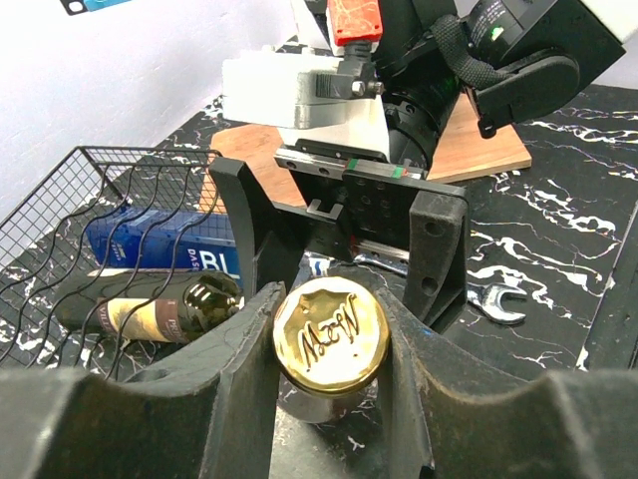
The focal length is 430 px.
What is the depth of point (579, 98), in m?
0.61
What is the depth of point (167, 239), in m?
0.47
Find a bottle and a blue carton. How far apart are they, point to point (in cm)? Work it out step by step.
Bottle: pixel (200, 299), depth ~ 40.4 cm
Blue carton: pixel (206, 251), depth ~ 45.3 cm
Difference across the image ~ 4.5 cm
Depth difference = 45.3 - 40.4 = 4.9 cm
Straight-line distance = sqrt(difference across the image**2 + depth difference**2) = sqrt(4.5**2 + 4.9**2) = 6.7 cm
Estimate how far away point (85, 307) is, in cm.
44.3
